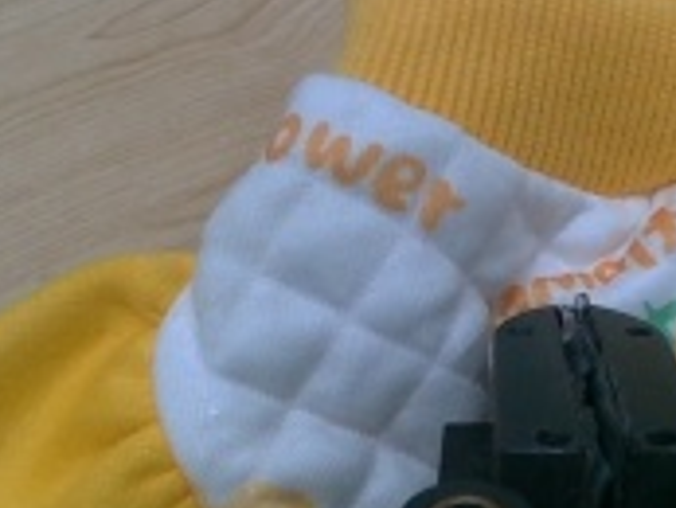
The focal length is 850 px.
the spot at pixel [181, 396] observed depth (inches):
3.8
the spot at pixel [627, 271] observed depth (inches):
4.0
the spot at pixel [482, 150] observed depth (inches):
3.9
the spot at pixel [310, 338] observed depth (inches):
3.7
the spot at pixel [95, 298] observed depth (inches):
4.2
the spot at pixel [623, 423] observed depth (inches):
2.8
